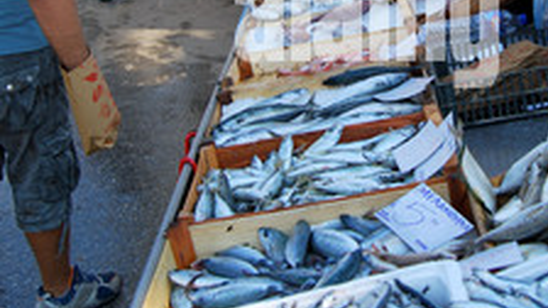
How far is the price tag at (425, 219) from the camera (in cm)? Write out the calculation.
Edge pixels: (399, 198), (449, 247)
Physical size ≈ 24.1 cm
Size in pixels = √((449 − 399)² + (247 − 198)²) = 70 px
Focal length ≈ 710 px
Depth = focal length × physical size ÷ size in pixels = 710 × 24.1 ÷ 70 = 244.4 cm
